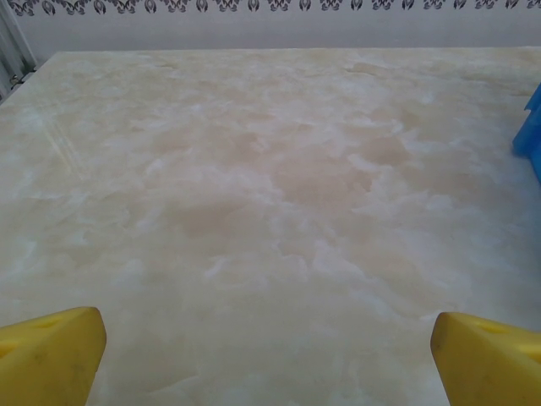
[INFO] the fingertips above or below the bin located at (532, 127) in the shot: below
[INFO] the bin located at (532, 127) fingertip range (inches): 10.1
